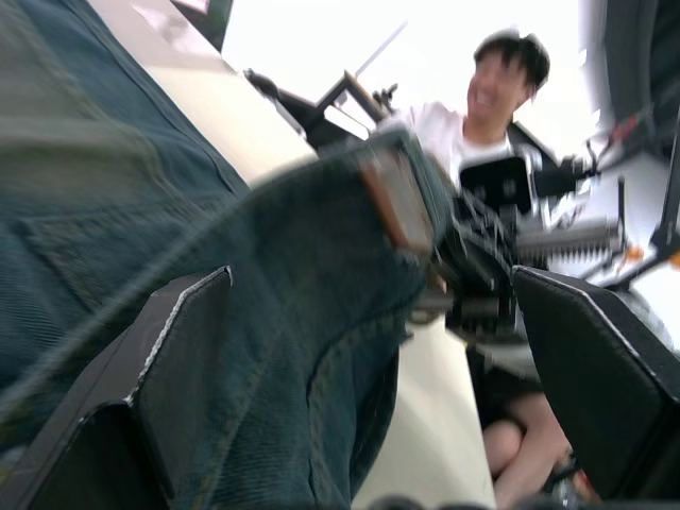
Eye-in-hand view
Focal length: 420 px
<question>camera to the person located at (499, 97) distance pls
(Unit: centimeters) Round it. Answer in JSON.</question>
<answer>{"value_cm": 98}</answer>
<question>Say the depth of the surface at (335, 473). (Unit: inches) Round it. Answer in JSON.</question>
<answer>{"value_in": 6}</answer>
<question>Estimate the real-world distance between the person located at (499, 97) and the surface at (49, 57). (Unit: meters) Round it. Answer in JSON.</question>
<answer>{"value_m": 0.96}</answer>
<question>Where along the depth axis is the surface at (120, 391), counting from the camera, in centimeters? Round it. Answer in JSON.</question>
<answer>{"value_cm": 6}</answer>
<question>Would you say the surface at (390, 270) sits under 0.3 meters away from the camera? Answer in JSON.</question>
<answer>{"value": true}</answer>
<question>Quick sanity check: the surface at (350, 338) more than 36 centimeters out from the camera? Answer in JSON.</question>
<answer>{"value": false}</answer>
